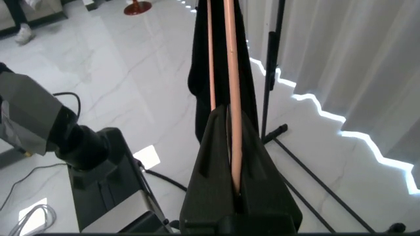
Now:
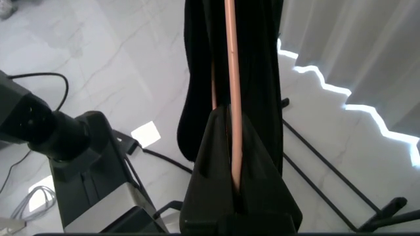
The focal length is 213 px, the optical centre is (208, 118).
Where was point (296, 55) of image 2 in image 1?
[294, 84]
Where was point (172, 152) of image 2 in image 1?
[174, 173]
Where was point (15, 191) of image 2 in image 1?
[15, 209]
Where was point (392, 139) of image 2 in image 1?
[387, 165]
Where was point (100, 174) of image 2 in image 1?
[116, 183]
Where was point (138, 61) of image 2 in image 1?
[144, 86]
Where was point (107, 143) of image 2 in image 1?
[123, 156]
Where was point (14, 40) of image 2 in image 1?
[29, 64]
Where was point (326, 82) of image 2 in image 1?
[322, 109]
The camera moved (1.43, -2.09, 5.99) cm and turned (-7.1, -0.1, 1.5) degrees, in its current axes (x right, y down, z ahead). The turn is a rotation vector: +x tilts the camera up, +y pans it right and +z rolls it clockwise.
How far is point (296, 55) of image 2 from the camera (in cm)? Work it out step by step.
Same point in image 1: (294, 84)
Lens distortion: small
Corrected for the turn = (294, 84) rotated by (7.1, 0.1, -1.5) degrees = (296, 54)
Disparity in y = 54 - 55 = -1 px, too small to triangulate
Depth ≈ 147.0 cm
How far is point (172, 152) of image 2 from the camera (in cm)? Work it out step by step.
Same point in image 1: (174, 173)
Lens distortion: small
Corrected for the turn = (174, 173) rotated by (7.1, 0.1, -1.5) degrees = (176, 146)
Disparity in y = 146 - 152 = -6 px, too small to triangulate
Depth ≈ 126.8 cm
